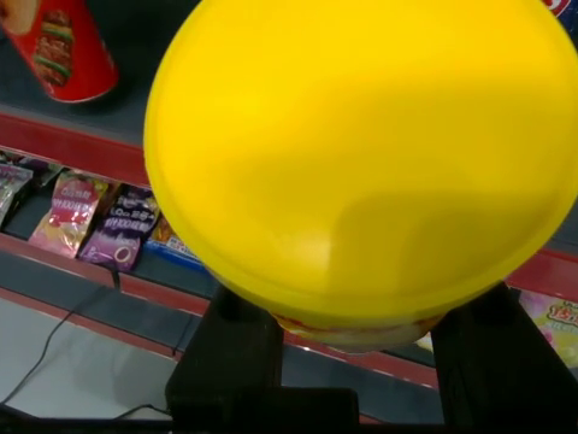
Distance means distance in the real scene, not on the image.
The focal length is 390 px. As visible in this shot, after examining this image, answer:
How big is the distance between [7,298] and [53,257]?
58.1 centimetres

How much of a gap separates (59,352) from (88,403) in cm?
18.1

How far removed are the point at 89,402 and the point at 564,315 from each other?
1183mm

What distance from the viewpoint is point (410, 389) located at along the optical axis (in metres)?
0.98

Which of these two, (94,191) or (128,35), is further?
(94,191)

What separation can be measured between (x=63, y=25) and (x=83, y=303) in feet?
3.35

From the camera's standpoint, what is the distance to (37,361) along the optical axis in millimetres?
1209

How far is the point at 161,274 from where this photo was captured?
75.5 cm

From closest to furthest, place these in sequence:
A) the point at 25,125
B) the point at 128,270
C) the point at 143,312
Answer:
the point at 25,125
the point at 128,270
the point at 143,312

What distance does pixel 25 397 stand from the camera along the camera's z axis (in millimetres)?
1165

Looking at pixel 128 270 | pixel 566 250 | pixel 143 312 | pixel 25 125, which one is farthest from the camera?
pixel 143 312

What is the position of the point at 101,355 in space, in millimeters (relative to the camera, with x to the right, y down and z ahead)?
(-544, 405, 1194)

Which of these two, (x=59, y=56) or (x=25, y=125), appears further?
(x=25, y=125)

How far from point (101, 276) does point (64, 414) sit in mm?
617

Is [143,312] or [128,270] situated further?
[143,312]

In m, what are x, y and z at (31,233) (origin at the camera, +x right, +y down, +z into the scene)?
(-0.518, 0.034, 0.838)

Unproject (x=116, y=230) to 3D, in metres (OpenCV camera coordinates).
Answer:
(-0.337, 0.028, 0.802)

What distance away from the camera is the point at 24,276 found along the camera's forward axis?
1218 mm

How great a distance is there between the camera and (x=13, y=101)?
0.41 meters

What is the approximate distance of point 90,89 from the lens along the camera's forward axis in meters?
0.36

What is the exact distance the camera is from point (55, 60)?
0.33m

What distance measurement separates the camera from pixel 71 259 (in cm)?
79.7

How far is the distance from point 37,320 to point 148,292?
0.72 m
